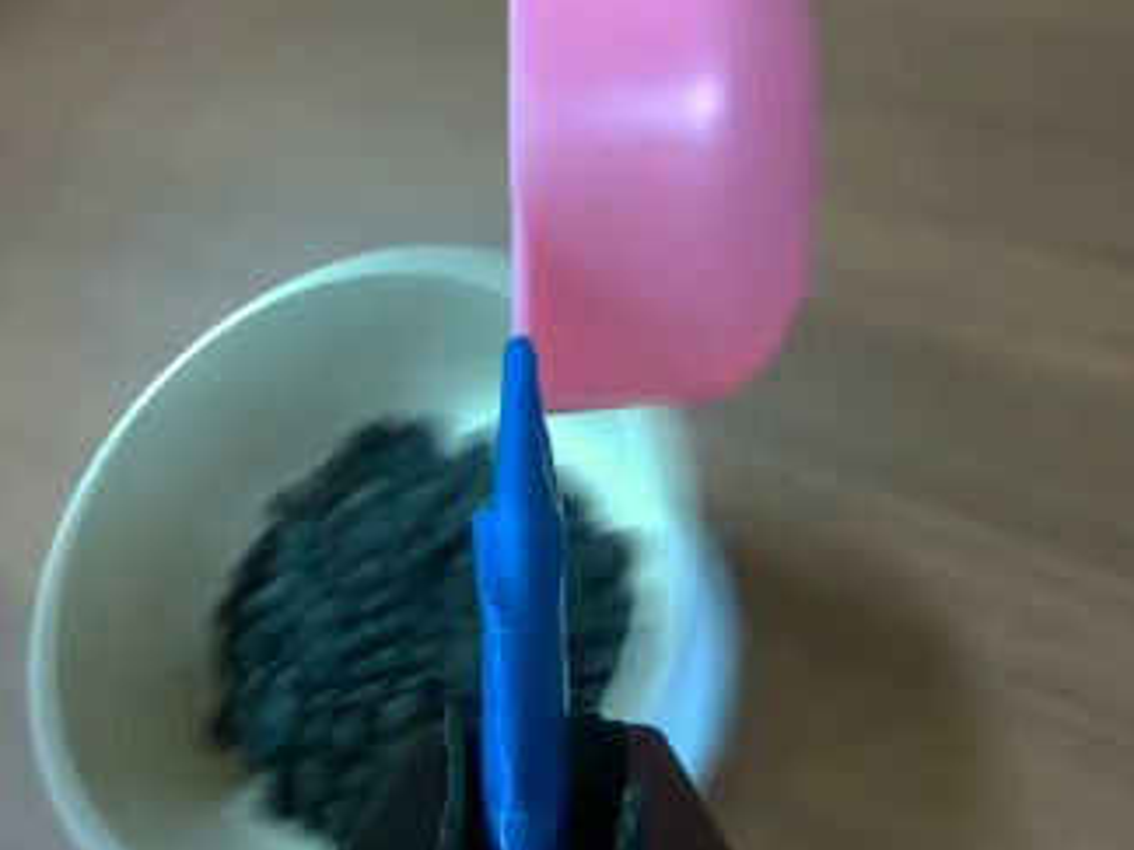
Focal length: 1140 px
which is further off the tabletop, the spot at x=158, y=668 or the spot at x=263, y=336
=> the spot at x=263, y=336
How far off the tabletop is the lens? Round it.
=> 33 cm
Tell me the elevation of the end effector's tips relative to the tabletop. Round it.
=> 23 cm
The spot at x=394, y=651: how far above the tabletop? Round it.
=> 6 cm
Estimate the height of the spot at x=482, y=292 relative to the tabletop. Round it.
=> 10 cm
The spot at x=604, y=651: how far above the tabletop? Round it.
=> 5 cm
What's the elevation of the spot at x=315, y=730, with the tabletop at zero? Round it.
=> 6 cm
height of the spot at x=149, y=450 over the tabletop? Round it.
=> 9 cm
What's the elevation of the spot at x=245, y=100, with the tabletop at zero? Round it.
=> 0 cm
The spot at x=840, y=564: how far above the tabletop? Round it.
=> 0 cm
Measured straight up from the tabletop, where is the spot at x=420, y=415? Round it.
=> 6 cm
